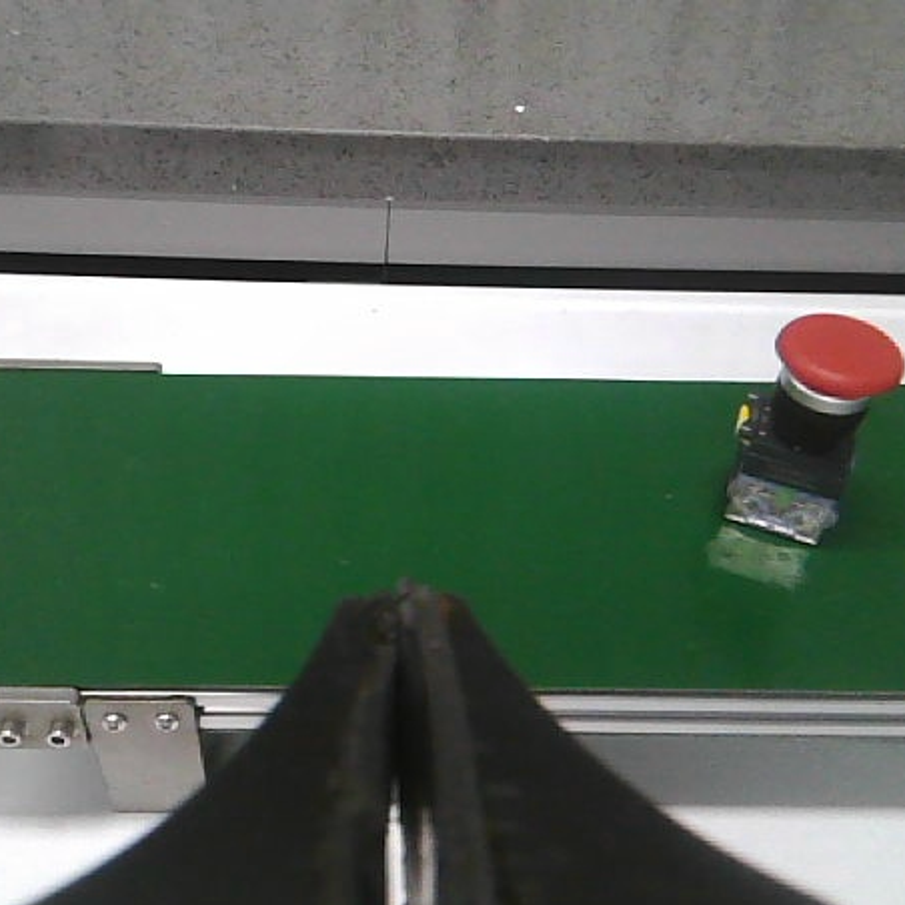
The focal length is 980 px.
> Guess how far the red button is from the lens. (in cm) Digits only.
32.2
> How wide should I open the fingers to get around the red button in cm? Digits only.
3.8
